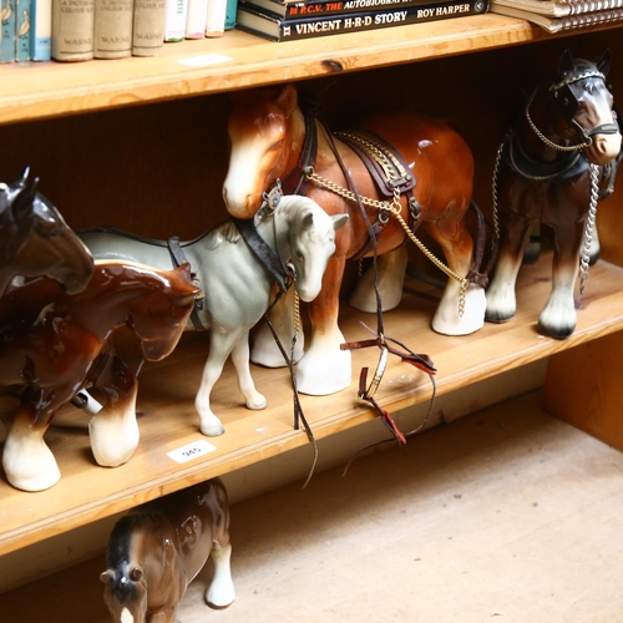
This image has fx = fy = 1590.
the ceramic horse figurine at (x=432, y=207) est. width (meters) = 0.3
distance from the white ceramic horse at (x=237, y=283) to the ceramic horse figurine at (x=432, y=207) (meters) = 0.3
